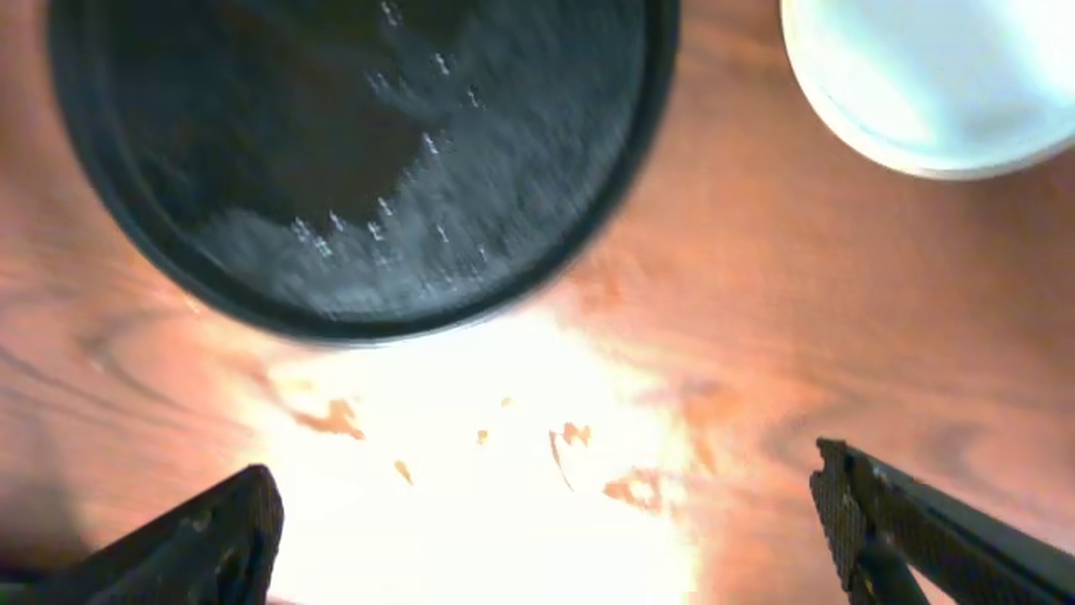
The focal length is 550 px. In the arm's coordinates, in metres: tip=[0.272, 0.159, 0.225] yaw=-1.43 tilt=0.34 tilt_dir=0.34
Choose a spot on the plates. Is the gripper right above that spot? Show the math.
Plates: at (941, 76)
Going straight down, the gripper lands at: (562, 320)
Gap right in the image: about 0.205 m
Gap up in the image: about 0.138 m
Image right, in the arm's axes = (cos(yaw), sin(yaw)) = (cos(-1.43), sin(-1.43)) = (0.140, -0.990)
Image up, in the arm's axes = (-sin(yaw), cos(yaw)) = (0.990, 0.140)
Move = gap right * image right + gap up * image up = 0.205 * (0.140, -0.990) + 0.138 * (0.990, 0.140) = (0.165, -0.184) m
Target = tip + move = (0.272, 0.159) + (0.165, -0.184) = (0.437, -0.025) m
Distance to move = sqrt(0.165^2 + (-0.184)^2) = 0.247 m
Lined up (within 0.02 m)? 0.247 >= 0.02, so no
